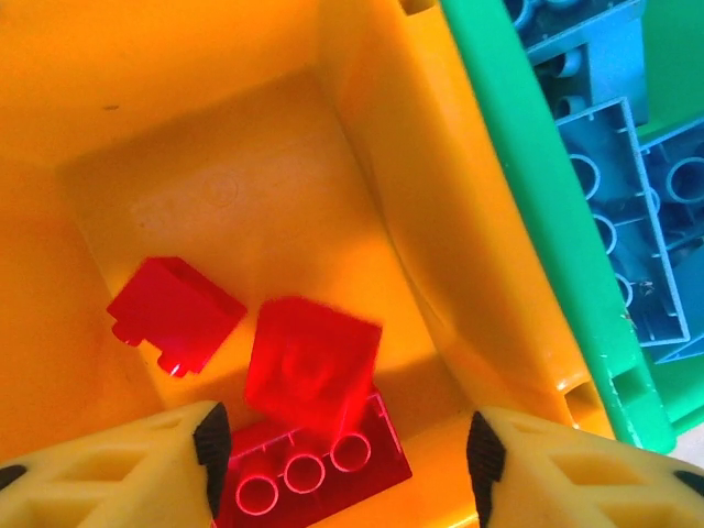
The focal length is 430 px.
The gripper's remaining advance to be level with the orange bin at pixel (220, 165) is 8 cm.
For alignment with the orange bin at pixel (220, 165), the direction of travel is left.
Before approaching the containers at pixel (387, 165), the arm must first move 1 cm right and 4 cm up.
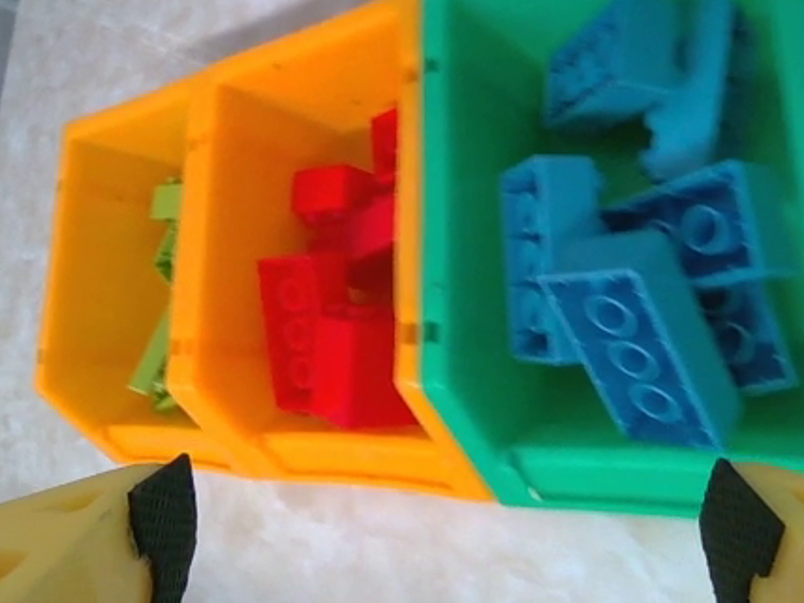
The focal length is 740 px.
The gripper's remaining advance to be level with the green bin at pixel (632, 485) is 10 cm.
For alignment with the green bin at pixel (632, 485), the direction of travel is right.
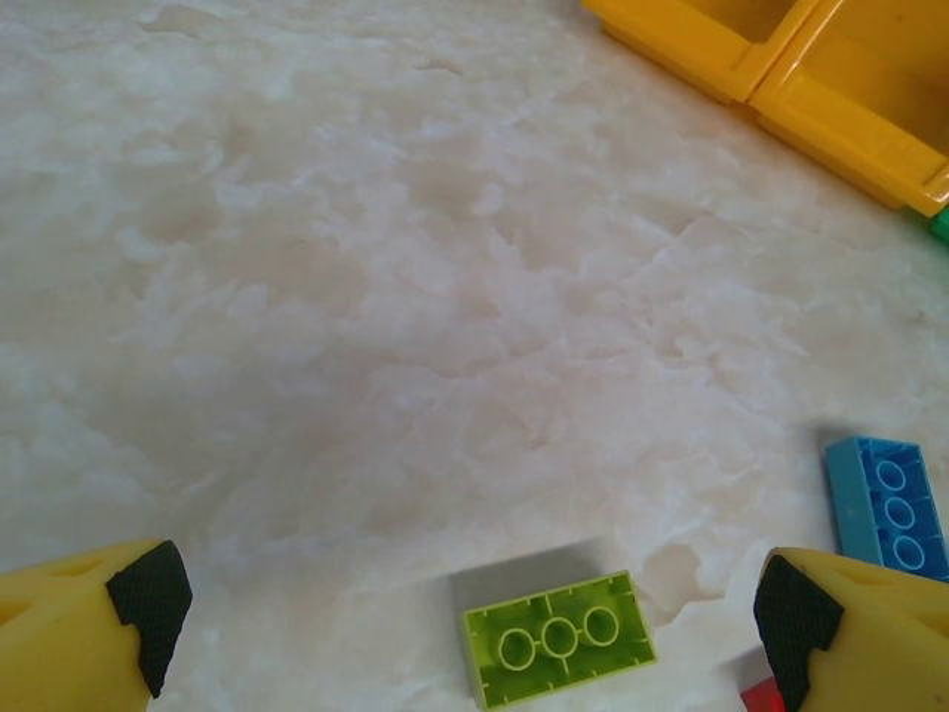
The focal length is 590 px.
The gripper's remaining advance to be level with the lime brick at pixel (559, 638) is 7 cm.
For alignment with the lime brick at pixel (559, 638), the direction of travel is right.
